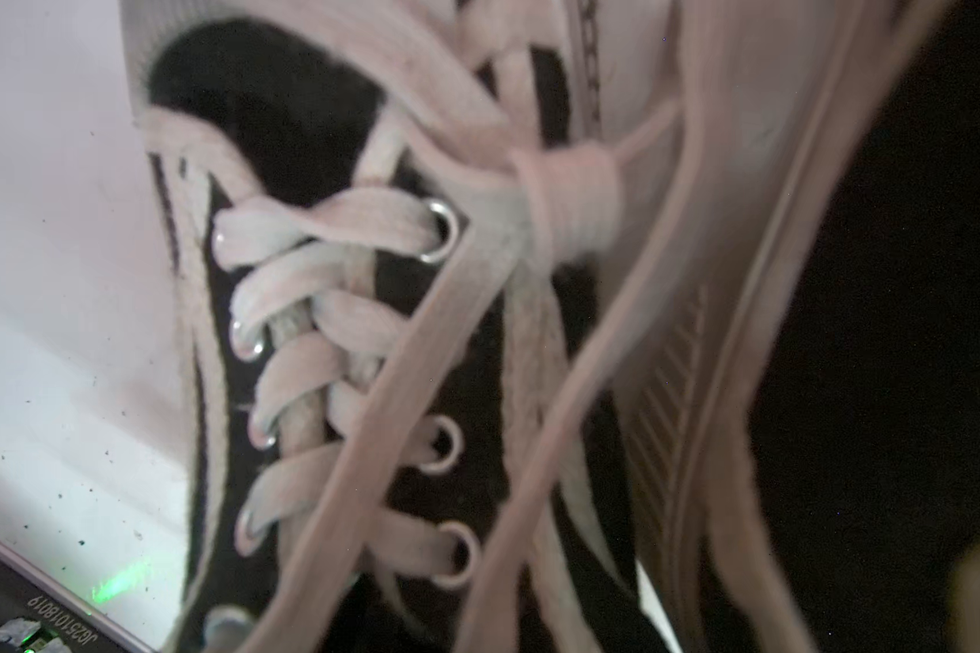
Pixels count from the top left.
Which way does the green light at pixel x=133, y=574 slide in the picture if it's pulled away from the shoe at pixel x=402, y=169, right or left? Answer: left
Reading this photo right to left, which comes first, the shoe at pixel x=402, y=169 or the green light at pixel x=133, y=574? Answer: the shoe
